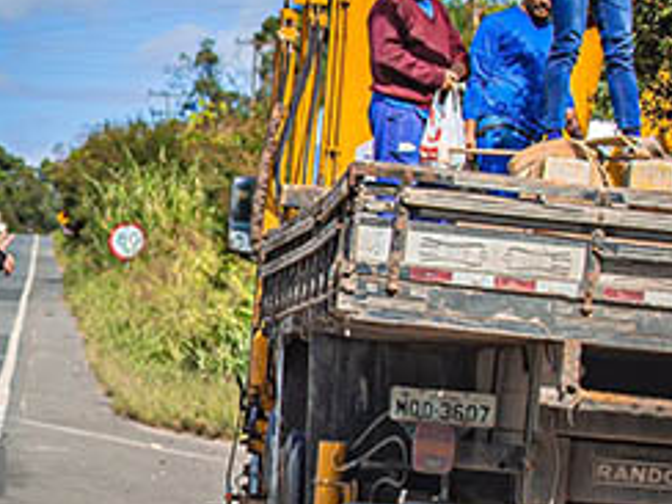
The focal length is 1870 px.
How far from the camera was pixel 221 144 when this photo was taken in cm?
3667

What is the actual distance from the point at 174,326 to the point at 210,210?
14.2 ft

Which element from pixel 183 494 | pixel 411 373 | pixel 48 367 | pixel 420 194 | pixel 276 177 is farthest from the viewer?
pixel 48 367

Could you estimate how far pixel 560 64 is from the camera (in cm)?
935

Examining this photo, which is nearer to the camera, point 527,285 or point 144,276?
point 527,285

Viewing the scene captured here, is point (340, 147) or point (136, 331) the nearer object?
point (340, 147)

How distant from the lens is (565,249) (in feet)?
21.8

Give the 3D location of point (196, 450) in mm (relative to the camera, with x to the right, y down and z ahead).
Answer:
(-1501, 2141, 20181)

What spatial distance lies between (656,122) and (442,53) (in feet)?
8.54

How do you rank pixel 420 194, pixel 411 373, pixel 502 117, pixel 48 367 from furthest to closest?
pixel 48 367
pixel 502 117
pixel 411 373
pixel 420 194

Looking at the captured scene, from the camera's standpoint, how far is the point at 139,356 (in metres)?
29.5

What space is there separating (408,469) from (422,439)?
771 millimetres

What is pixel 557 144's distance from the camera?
8319 millimetres

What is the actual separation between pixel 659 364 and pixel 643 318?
83 cm

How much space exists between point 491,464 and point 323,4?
4287mm

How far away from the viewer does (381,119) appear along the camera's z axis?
391 inches

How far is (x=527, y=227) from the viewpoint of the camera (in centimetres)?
665

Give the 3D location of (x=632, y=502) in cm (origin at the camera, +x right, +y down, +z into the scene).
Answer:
(114, 96, 717)

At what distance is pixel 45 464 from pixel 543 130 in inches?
371

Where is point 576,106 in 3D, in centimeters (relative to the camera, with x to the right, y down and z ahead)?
(140, -85, 1081)

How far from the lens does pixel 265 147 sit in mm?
12086

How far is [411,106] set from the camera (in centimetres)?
990

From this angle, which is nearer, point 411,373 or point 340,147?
point 411,373
